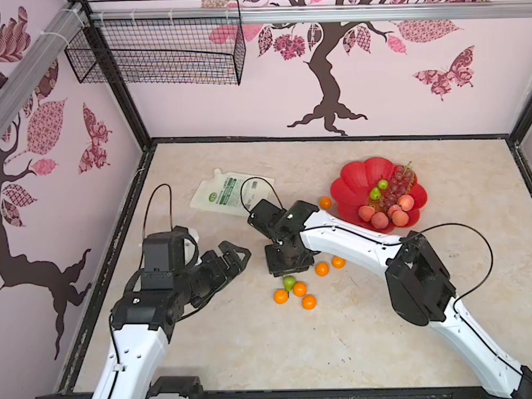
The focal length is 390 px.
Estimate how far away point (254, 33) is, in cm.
100.6
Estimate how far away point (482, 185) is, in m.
1.122
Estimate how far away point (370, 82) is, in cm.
114.2
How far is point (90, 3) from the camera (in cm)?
91.5
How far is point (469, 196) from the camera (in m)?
1.091
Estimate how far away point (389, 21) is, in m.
0.991
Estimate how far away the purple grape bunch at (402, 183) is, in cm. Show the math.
Opposite edges: (396, 204), (409, 162)
True size ≈ 12.7 cm
Size in pixels = √((409 − 396)² + (204 − 162)²) = 44 px
Depth = focal length × true size / size in pixels = 390 × 12.7 / 44 = 112.6 cm
